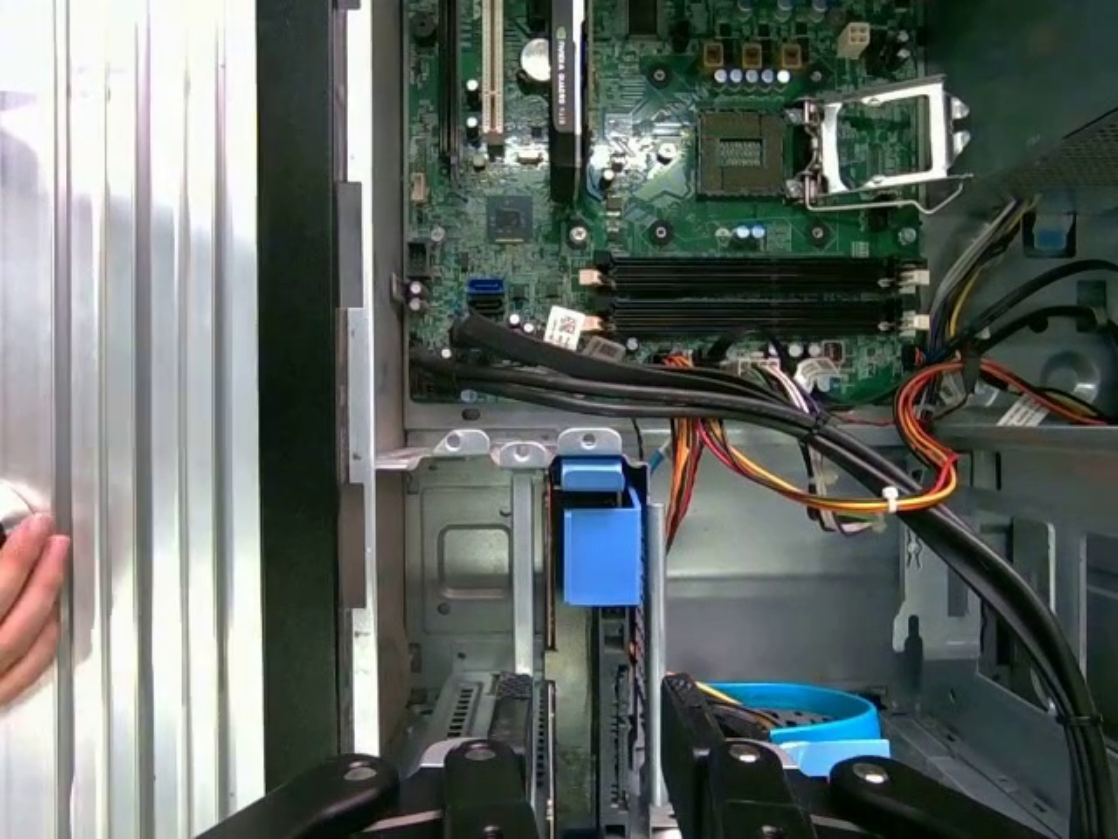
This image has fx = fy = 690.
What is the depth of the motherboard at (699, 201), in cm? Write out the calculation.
Real size ≈ 23.0 cm
Endpoints: (406, 201), (897, 201)
Size in pixels = 897 − 406 = 491 px
Depth = focal length × real size ÷ size in pixels = 690 × 23.0 ÷ 491 = 32.3 cm
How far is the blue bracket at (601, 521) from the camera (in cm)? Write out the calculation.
Real size ≈ 4.0 cm
Endpoints: (601, 458), (601, 605)
Size in pixels = 605 − 458 = 147 px
Depth = focal length × real size ÷ size in pixels = 690 × 4.0 ÷ 147 = 18.8 cm
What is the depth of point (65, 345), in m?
0.34
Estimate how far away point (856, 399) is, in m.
0.33
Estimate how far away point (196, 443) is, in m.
0.34
